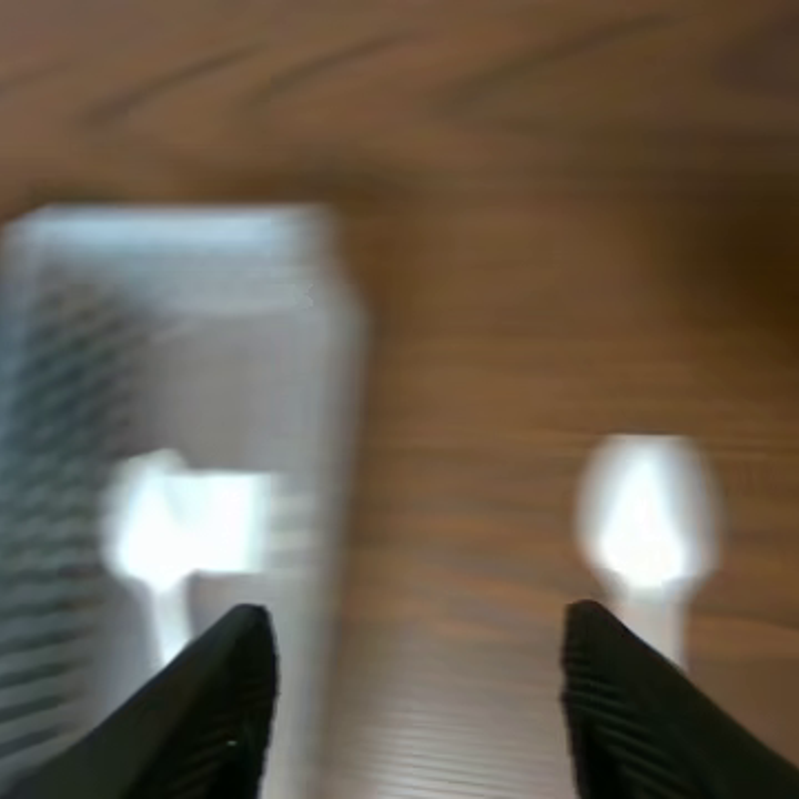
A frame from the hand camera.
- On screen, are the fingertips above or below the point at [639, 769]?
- above
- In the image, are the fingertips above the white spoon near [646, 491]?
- no
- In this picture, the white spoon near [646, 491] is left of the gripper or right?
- right
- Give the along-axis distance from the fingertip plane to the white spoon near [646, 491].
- 18.1 cm
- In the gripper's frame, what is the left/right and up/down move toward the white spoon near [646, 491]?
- right 9.7 cm, down 8.7 cm
